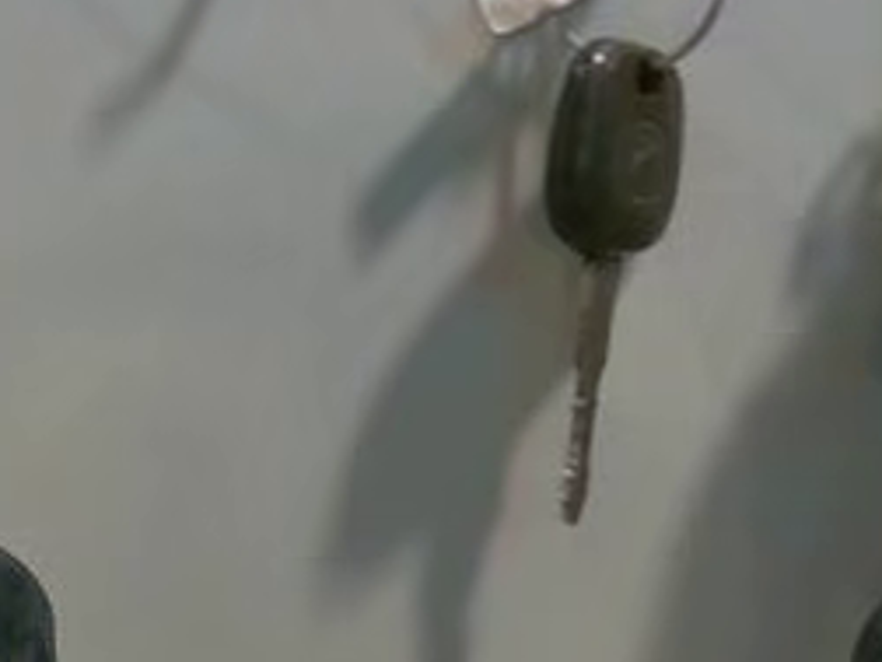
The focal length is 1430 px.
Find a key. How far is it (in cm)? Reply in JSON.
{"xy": [614, 134], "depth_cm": 21.9}
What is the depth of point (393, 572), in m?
0.26
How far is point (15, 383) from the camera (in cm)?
25.6
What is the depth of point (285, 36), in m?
0.24
